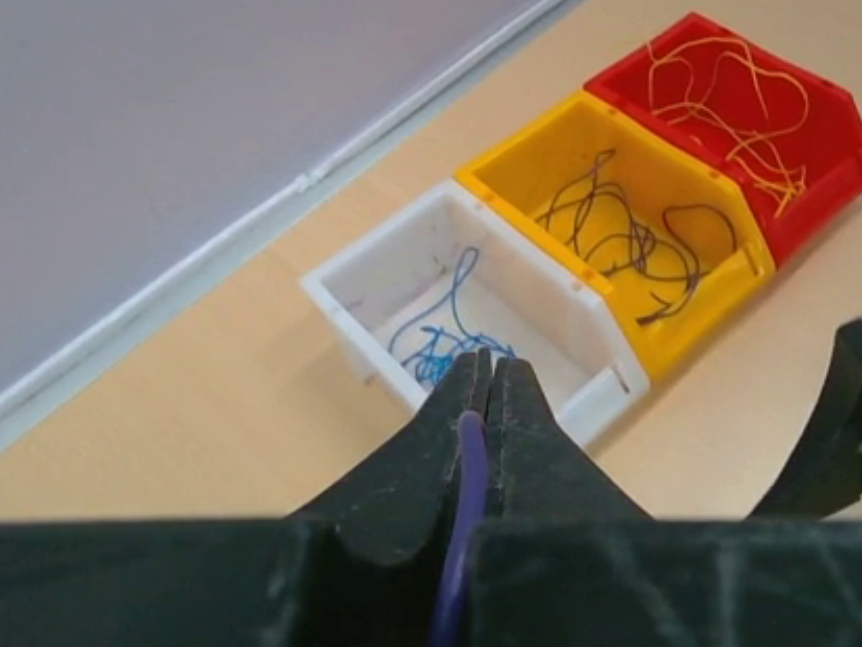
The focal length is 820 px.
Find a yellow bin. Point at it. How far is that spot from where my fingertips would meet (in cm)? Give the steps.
Where the fingertips would meet: pixel (493, 369), depth: about 14.9 cm
Yellow bin: pixel (641, 222), depth: about 58.8 cm
Ahead = object depth - fingertip depth = 58.8 - 14.9 = 43.9 cm
Right of the fingertips: about 8.9 cm
Down from the fingertips: about -5.8 cm
Distance = sqrt(ahead^2 + right^2 + down^2) = sqrt(43.9^2 + 8.9^2 + (-5.8)^2) = 45.2 cm
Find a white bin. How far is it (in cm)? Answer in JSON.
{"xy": [516, 299], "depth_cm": 53.9}
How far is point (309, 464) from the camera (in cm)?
50.2
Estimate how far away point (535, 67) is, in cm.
71.4
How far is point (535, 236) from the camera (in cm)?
49.6
